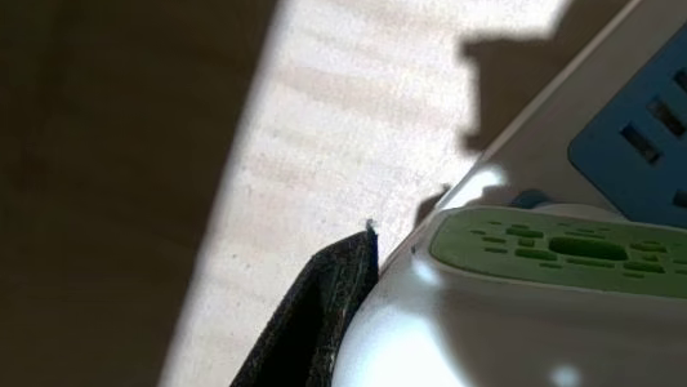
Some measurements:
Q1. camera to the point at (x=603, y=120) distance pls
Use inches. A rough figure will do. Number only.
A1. 5

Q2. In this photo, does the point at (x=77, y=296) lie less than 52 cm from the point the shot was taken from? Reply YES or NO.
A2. YES

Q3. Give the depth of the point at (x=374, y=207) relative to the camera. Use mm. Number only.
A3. 193

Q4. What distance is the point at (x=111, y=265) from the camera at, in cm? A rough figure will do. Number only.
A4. 21

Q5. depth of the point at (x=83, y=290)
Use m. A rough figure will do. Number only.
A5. 0.22

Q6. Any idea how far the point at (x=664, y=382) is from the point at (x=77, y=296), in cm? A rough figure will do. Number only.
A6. 17

